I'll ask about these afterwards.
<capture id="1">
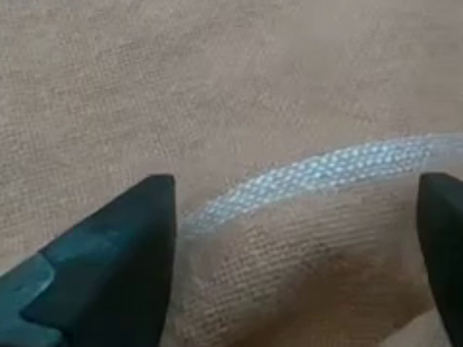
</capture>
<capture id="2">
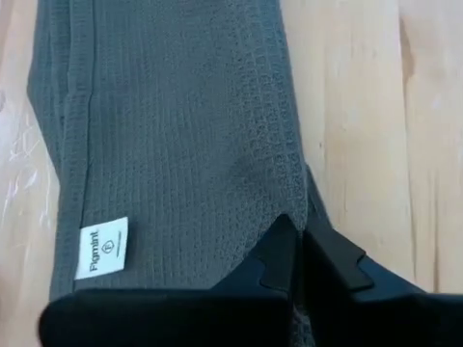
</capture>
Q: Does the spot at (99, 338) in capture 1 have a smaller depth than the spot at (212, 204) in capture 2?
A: Yes
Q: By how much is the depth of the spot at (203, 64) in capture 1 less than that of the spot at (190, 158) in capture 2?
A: 4.9 cm
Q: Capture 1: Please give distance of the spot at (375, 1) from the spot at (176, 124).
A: Roughly 5.0 cm
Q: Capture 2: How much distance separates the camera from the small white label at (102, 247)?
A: Roughly 18.0 cm
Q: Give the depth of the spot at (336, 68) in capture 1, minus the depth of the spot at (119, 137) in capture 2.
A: -7.0 cm
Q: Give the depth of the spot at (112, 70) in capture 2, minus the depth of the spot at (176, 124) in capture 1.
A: 8.6 cm
